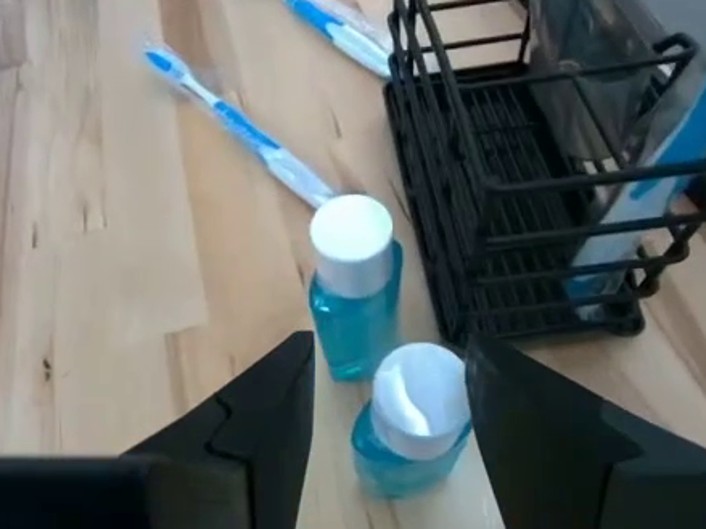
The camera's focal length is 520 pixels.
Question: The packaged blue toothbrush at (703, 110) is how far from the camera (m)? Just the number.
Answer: 0.126

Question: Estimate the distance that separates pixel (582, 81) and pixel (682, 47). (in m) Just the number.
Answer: 0.028

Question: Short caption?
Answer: Gripper over travel toiletries

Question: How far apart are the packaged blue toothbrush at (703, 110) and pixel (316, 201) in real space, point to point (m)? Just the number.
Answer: 0.162

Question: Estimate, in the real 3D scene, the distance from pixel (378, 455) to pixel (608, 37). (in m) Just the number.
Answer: 0.151

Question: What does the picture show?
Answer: A black gripper is over a wooden surface with two white-capped bottles of blue liquid, blue and white toothbrushes, and a black wire basket holding a plastic-wrapped item.

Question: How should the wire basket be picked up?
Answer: Grip a rim wire and lift it level

